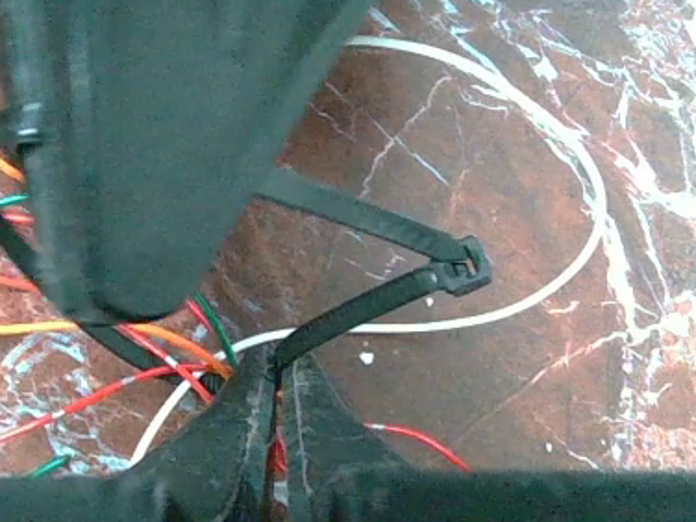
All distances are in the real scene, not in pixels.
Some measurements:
**Question:** Measure how far the spot at (97, 278) and the spot at (663, 485) are from each other. Roughly is fine.
**Answer:** roughly 6 cm

**Question:** Check whether the distance from the camera to the spot at (343, 152) is below 40 cm. (yes/no)
**Answer:** yes

**Question:** Estimate the distance between the camera and the spot at (663, 485). Roughly is fine.
**Answer:** roughly 4 cm

**Question:** Which one is more in the foreground, the spot at (311, 469) or the spot at (130, 400)?
**Answer:** the spot at (311, 469)

**Question:** I'm wondering how far the spot at (311, 469) is from the spot at (132, 193). Roughly is fine.
**Answer:** roughly 4 cm

**Question:** Depth to the spot at (60, 354), please. Roughly is fine.
**Answer:** roughly 15 cm

**Question:** At what distance from the camera does the spot at (132, 193) appear? Roughly is fine.
**Answer:** roughly 8 cm

**Question:** The spot at (343, 152) to the spot at (60, 354), how far? Roughly is fine.
**Answer:** roughly 9 cm

